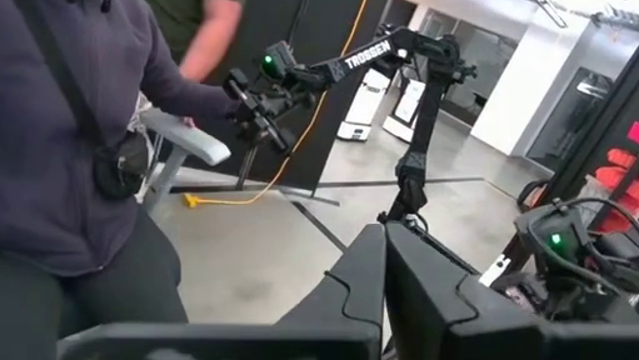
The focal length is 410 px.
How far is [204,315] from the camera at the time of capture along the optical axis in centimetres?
156.3

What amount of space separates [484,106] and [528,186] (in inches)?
64.30

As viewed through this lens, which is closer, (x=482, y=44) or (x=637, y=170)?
(x=637, y=170)

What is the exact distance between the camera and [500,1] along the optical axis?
202.50 inches

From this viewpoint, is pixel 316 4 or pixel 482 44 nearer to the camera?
pixel 316 4

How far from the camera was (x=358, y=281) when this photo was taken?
0.070 m

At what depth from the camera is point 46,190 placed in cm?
61.2

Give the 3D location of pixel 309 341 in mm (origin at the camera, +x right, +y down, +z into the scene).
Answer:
(-1, 14, 35)

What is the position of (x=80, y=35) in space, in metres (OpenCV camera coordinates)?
(-0.328, -0.199, 0.565)

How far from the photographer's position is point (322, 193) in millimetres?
2889

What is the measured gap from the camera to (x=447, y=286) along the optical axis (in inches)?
2.66

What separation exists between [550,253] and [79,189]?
2.219 feet

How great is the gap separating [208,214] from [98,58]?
5.324ft

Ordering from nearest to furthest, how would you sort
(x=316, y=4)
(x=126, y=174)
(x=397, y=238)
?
1. (x=397, y=238)
2. (x=126, y=174)
3. (x=316, y=4)

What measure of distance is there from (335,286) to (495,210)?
4.249 meters

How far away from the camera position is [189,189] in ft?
7.444

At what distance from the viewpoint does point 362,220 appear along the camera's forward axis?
2.756 metres

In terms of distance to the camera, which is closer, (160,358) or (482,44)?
(160,358)

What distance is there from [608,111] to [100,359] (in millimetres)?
732

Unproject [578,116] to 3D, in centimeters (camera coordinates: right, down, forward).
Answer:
(348.1, -84.7, 518.9)

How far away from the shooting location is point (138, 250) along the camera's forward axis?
30.33 inches

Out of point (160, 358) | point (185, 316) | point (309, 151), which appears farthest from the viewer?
point (309, 151)

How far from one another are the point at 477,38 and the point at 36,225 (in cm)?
585.9
